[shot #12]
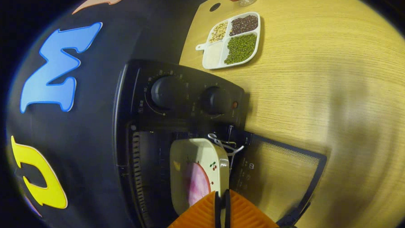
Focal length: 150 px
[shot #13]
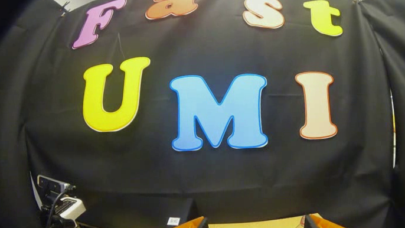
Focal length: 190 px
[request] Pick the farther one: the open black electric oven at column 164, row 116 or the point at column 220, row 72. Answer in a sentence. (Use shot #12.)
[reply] That's the point at column 220, row 72.
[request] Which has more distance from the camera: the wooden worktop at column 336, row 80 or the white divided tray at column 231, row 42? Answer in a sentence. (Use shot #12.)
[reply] I'd go with the white divided tray.
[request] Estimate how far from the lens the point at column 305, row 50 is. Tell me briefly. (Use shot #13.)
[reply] Close to 67.5 centimetres.
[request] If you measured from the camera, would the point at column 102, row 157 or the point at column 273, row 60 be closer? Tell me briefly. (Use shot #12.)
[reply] Should be the point at column 273, row 60.
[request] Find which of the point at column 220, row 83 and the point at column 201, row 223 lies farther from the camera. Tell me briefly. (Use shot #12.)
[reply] The point at column 220, row 83, by depth.
